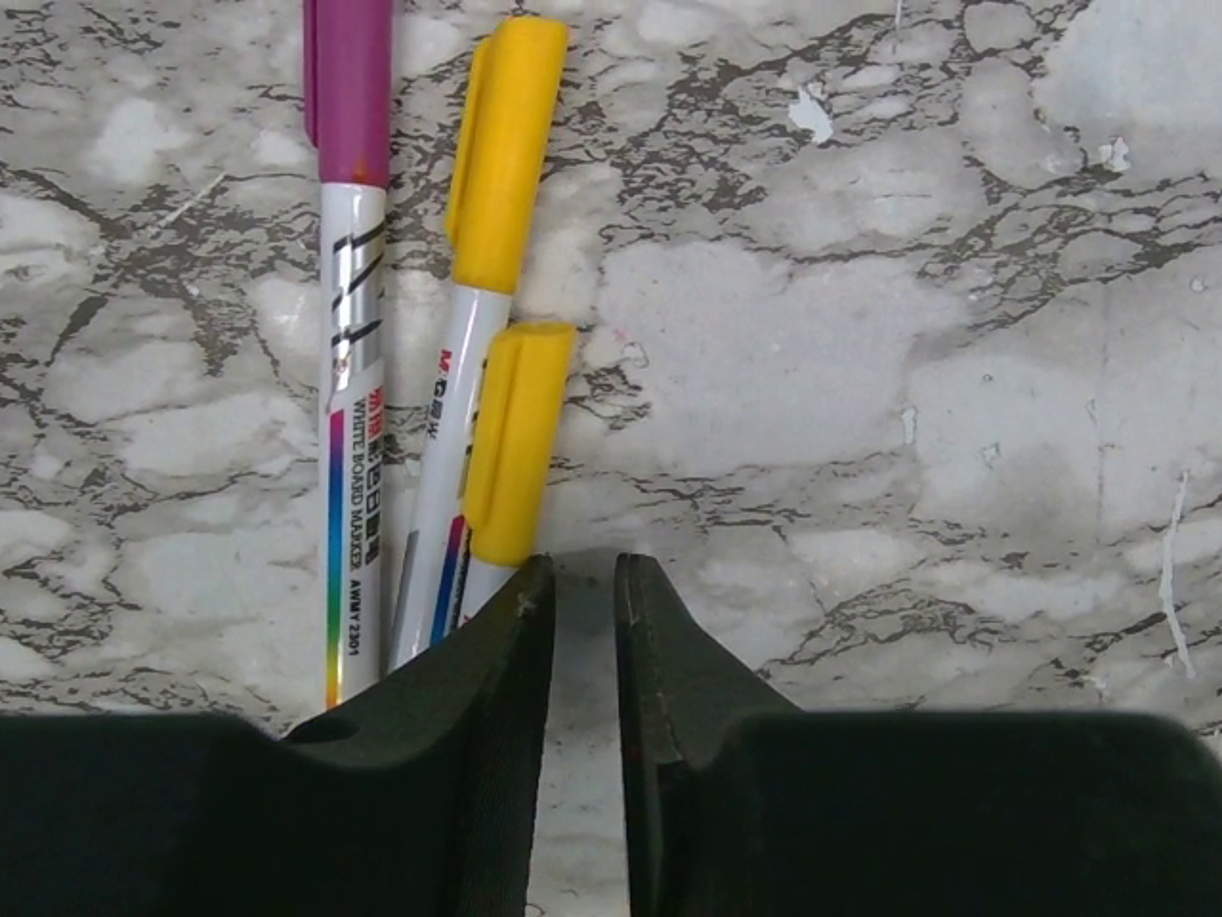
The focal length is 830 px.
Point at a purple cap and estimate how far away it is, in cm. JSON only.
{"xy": [348, 79], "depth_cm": 12.5}
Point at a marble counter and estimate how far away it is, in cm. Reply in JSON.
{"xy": [993, 383], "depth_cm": 15.1}
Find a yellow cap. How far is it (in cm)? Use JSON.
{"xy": [506, 144], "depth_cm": 12.8}
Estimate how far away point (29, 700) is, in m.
0.150
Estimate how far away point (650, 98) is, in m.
0.138
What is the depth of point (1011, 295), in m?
0.149
